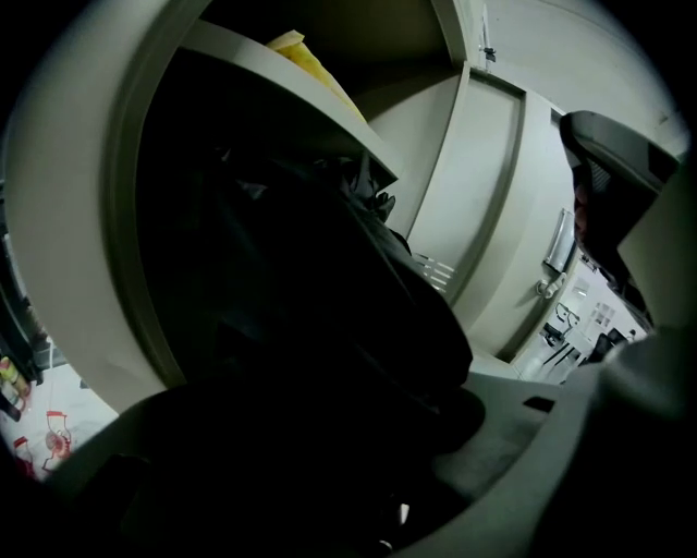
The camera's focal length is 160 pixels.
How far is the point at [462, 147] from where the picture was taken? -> 16.2 centimeters
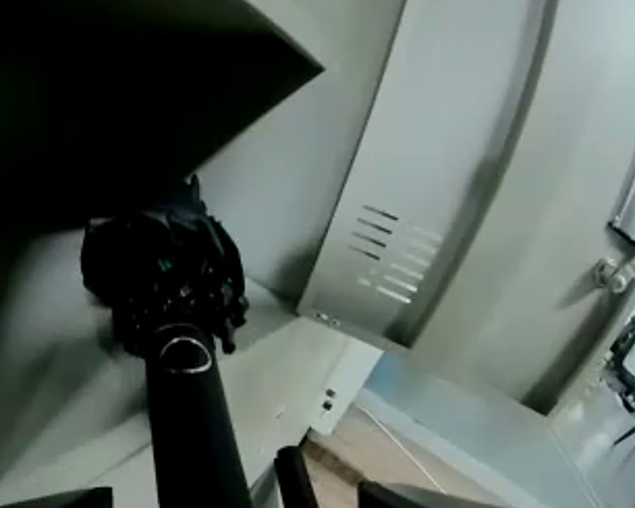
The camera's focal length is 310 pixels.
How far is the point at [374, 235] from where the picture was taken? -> 26.2 centimeters
